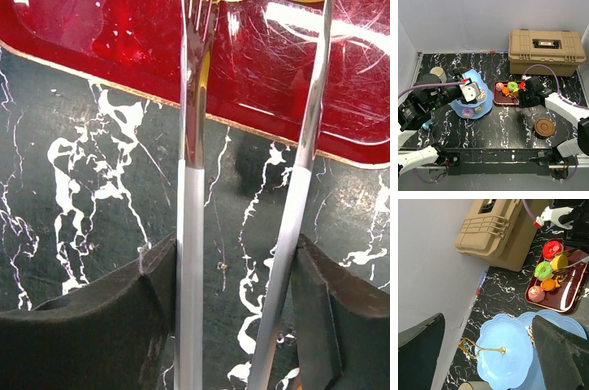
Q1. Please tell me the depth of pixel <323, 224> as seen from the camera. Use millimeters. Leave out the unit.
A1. 201

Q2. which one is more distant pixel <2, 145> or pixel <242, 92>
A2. pixel <2, 145>

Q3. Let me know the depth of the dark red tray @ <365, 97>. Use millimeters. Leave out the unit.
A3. 168

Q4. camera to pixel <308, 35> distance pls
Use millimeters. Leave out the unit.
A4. 168

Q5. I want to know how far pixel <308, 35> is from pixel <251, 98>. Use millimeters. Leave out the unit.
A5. 42

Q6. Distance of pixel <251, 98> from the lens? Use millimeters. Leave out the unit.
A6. 186

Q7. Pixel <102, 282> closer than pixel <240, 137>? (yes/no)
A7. yes

